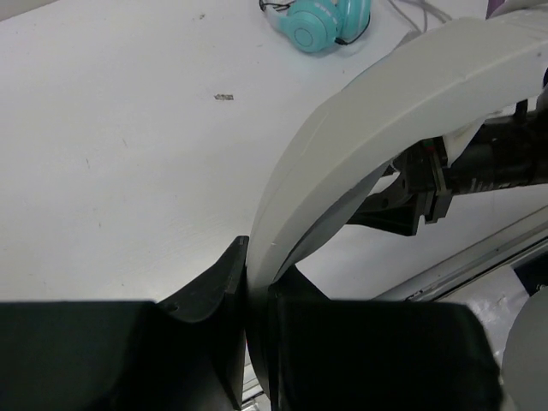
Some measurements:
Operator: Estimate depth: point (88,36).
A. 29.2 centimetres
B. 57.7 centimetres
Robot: B.
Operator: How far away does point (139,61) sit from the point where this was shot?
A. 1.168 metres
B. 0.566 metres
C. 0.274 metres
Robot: B.
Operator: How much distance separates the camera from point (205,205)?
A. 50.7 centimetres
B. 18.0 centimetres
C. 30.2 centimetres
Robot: A.
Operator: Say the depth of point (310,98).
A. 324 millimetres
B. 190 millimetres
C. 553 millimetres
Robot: C.
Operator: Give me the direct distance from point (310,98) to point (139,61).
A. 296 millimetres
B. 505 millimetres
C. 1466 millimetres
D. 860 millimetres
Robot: A.
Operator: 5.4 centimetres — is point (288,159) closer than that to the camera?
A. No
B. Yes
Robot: A.
